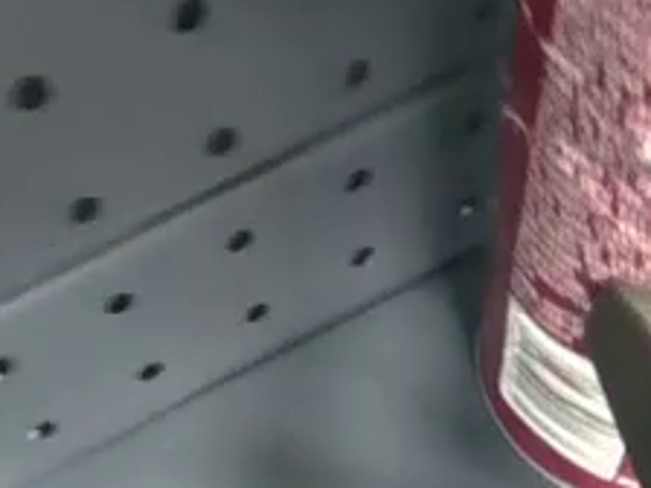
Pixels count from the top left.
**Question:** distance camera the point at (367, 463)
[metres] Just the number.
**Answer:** 0.193

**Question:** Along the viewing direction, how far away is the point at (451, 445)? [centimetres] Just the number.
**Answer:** 19.5

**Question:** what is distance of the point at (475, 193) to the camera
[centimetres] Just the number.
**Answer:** 20.7

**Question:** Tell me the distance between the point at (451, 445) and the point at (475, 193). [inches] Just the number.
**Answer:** 2.0

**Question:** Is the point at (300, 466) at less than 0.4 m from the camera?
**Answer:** Yes

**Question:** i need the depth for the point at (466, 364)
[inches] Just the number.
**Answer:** 8.1

